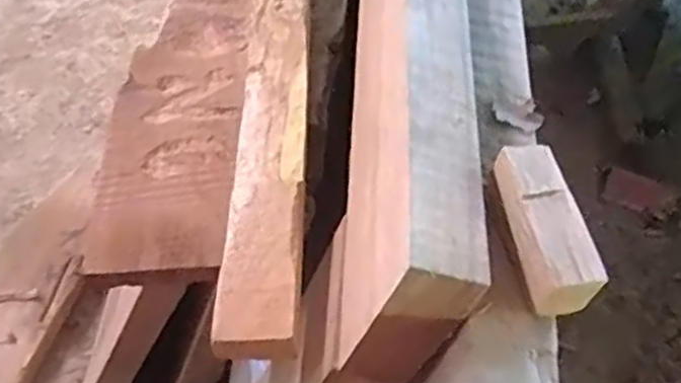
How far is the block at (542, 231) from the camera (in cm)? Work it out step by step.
Endpoints: (520, 146), (577, 312)
Physical size ~ 7.3 cm
Size in the image = sqrt((577 - 520)**2 + (312 - 146)**2) = 176 px
Focal length ~ 740 px
Depth = focal length * physical size / size in the image = 740 * 7.3 / 176 = 30.7 cm
